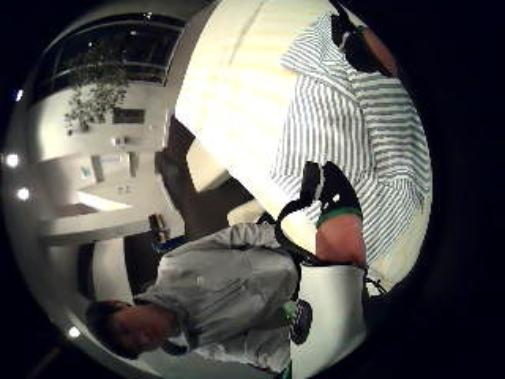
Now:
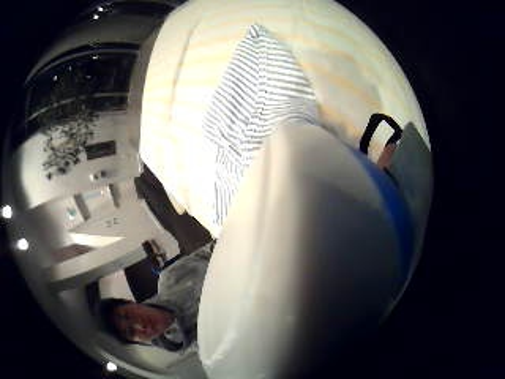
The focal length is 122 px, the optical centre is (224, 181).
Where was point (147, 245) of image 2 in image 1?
[153, 219]
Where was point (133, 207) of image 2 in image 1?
[148, 180]
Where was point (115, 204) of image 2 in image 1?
[131, 173]
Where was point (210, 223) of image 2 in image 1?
[261, 184]
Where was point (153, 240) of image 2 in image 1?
[161, 216]
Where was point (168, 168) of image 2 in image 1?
[213, 116]
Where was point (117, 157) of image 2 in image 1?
[144, 126]
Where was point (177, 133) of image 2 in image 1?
[239, 74]
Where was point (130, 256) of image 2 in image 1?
[133, 226]
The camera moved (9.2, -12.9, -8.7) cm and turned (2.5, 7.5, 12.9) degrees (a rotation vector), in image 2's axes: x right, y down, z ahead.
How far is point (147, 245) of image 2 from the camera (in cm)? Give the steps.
Match in image 1: (153, 219)
Lens distortion: too large to triangulate
Estimated depth ≈ 228.4 cm
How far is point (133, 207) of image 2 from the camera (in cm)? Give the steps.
Match in image 1: (148, 180)
Lens distortion: too large to triangulate
Estimated depth ≈ 296.4 cm
